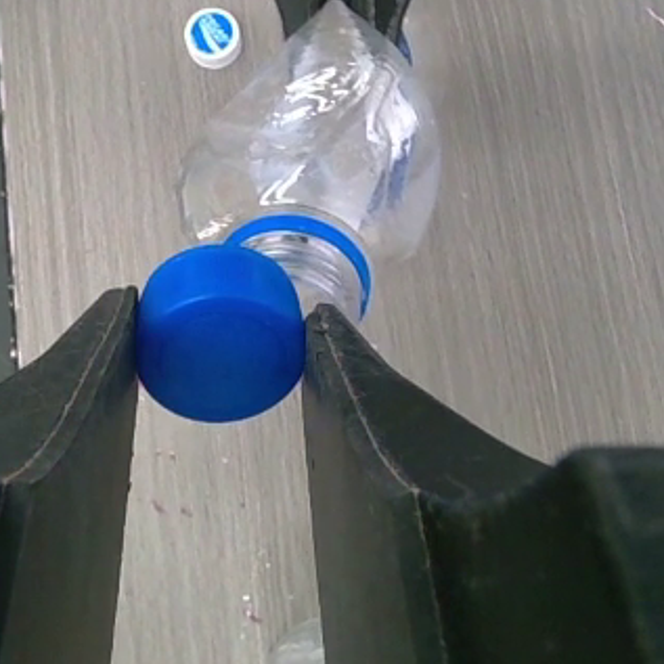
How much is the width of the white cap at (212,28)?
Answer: 3.0 centimeters.
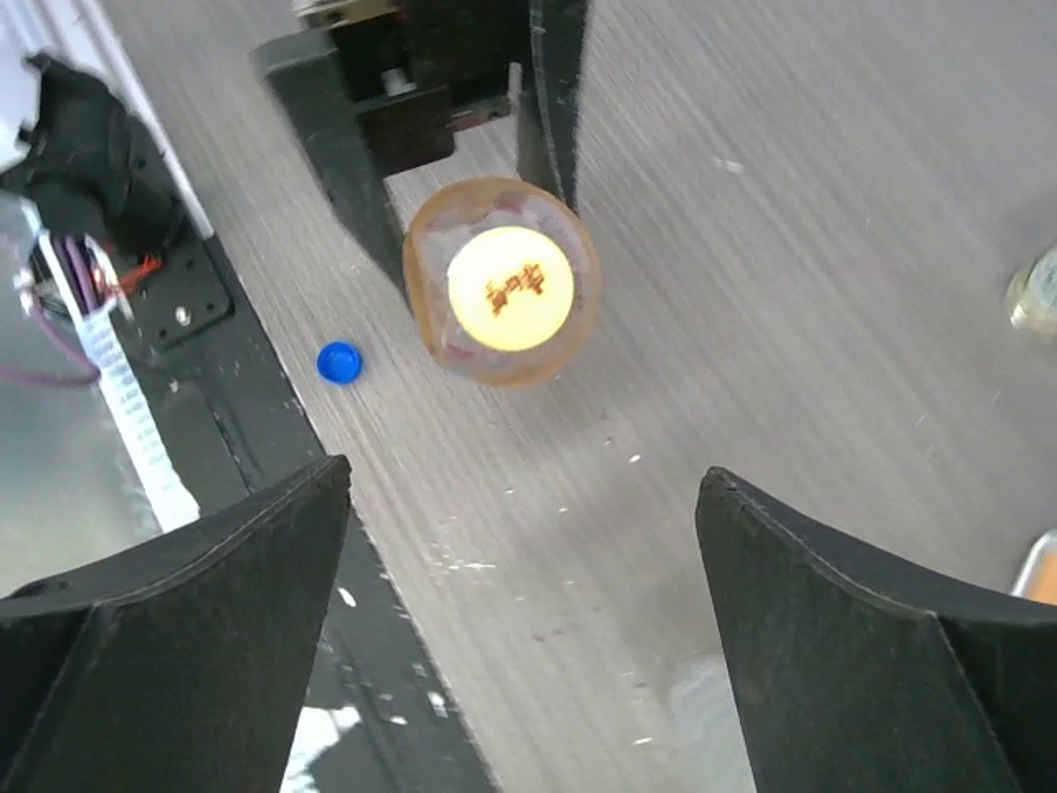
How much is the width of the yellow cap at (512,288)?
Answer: 3.0 centimeters.
